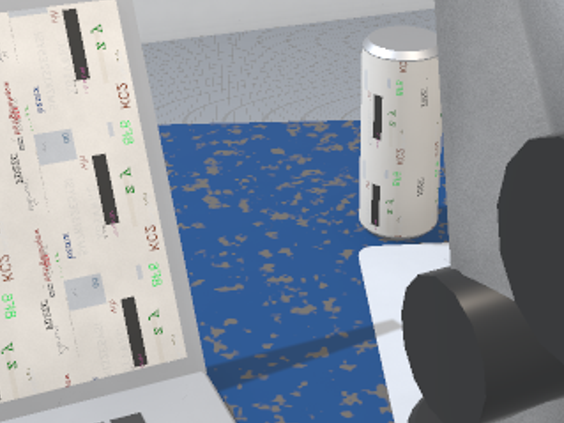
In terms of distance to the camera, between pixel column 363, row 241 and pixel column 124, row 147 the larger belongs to pixel column 363, row 241.
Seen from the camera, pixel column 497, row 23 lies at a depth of 50.9 cm.
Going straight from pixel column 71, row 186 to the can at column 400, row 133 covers 22.4 cm.
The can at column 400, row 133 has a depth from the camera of 79.6 cm.
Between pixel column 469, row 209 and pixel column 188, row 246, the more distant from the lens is pixel column 188, row 246.
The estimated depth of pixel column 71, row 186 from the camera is 67.3 cm.
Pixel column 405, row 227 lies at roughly 82.9 cm from the camera.
